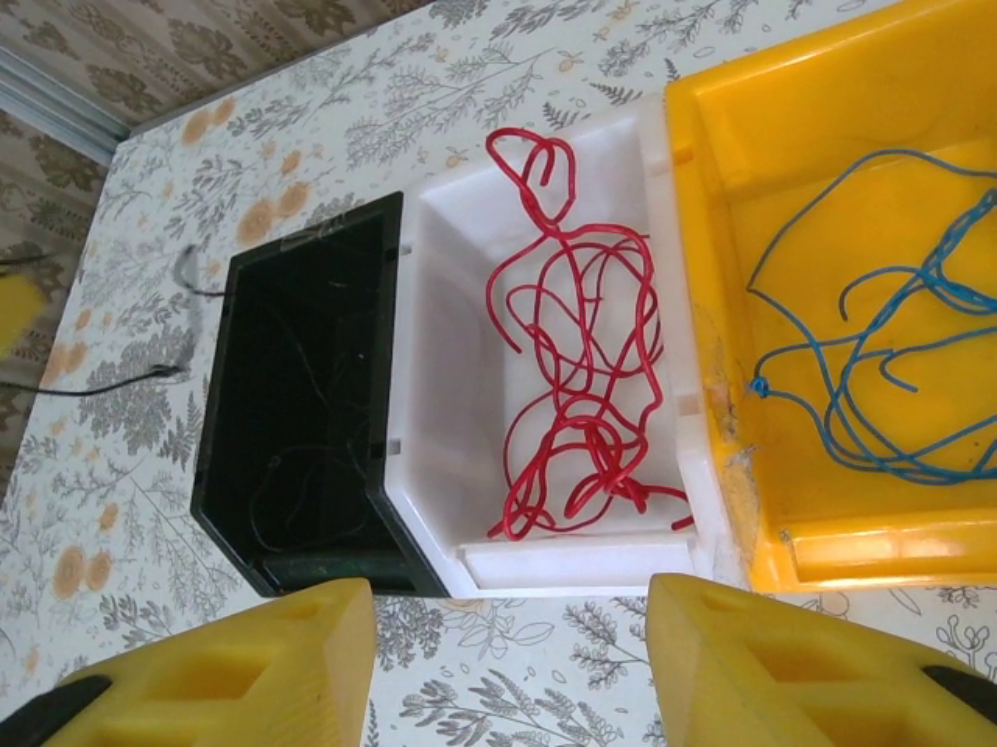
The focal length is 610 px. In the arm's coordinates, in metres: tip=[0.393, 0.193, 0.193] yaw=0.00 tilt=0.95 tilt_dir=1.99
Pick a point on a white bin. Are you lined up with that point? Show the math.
White bin: pixel (452, 389)
Spot straight below the gripper: (731, 612)
Error right in the image ≈ -0.095 m
Error up in the image ≈ 0.095 m
Image right, in the arm's axes = (cos(yaw), sin(yaw)) = (cos(0.00), sin(0.00)) = (1.000, 0.000)
Image up, in the arm's axes = (-sin(yaw), cos(yaw)) = (0.000, 1.000)
Move = error right · image right + error up · image up = -0.095 · (1.000, 0.000) + 0.095 · (0.000, 1.000) = (-0.095, 0.095) m
Target = tip + move = (0.393, 0.193) + (-0.095, 0.095) = (0.298, 0.288) m
Length of the move = √((-0.095)² + 0.095²) = 0.134 m
Lined up (within 0.02 m)? 0.134 ≥ 0.02, so no
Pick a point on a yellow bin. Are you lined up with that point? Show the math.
Yellow bin: pixel (810, 156)
Spot straight below the gripper: (731, 612)
Error right in the image ≈ 0.065 m
Error up in the image ≈ 0.174 m
Image right, in the arm's axes = (cos(yaw), sin(yaw)) = (cos(0.00), sin(0.00)) = (1.000, 0.000)
Image up, in the arm's axes = (-sin(yaw), cos(yaw)) = (0.000, 1.000)
Move = error right · image right + error up · image up = 0.065 · (1.000, 0.000) + 0.174 · (0.000, 1.000) = (0.065, 0.174) m
Target = tip + move = (0.393, 0.193) + (0.065, 0.174) = (0.458, 0.367) m
Length of the move = √(0.065² + 0.174²) = 0.186 m
Lined up (within 0.02 m)? 0.186 ≥ 0.02, so no
